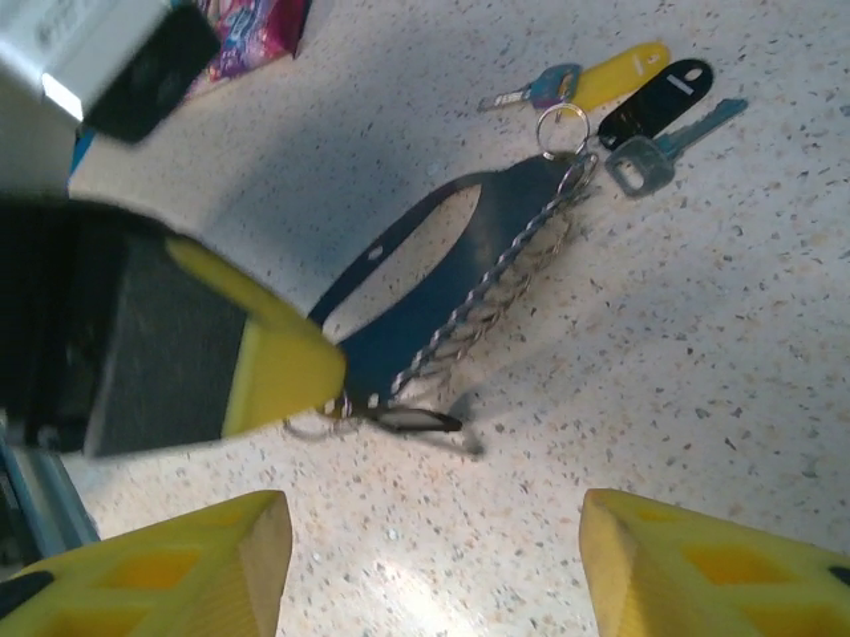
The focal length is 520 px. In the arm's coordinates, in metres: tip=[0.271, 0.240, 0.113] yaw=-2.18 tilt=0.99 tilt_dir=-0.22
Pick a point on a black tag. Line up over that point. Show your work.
Black tag: pixel (685, 80)
Going straight down, the gripper lands at: (586, 534)
Gap right in the picture ≈ 0.064 m
Gap up in the picture ≈ 0.168 m
Picture right, in the arm's axes = (cos(yaw), sin(yaw)) = (cos(-2.18), sin(-2.18)) = (-0.572, -0.820)
Picture up, in the arm's axes = (-sin(yaw), cos(yaw)) = (0.820, -0.572)
Move = gap right × picture right + gap up × picture up = 0.064 × (-0.572, -0.820) + 0.168 × (0.820, -0.572) = (0.101, -0.149) m
Target = tip + move = (0.271, 0.240) + (0.101, -0.149) = (0.372, 0.091) m
Distance to move = √(0.101² + (-0.149)²) = 0.180 m
Lined up before the move (within 0.02 m)? 0.180 ≥ 0.02, so no
